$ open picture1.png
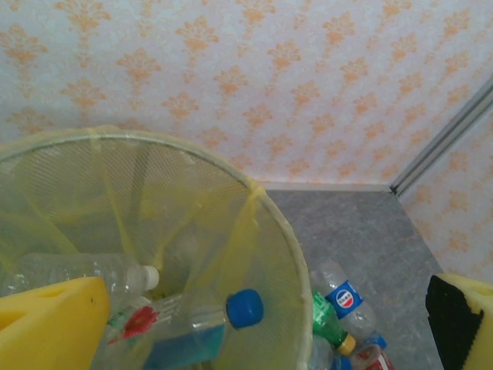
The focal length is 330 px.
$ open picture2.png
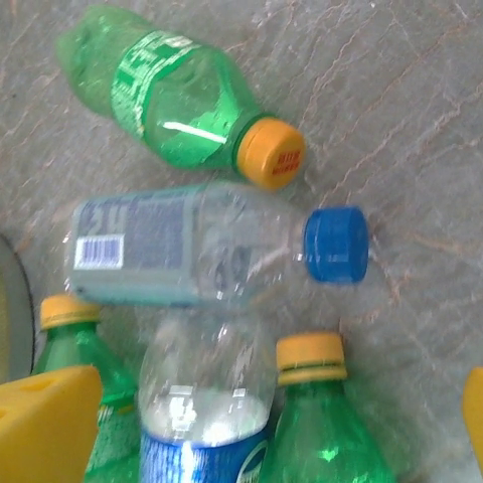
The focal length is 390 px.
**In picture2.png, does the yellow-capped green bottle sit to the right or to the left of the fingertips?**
left

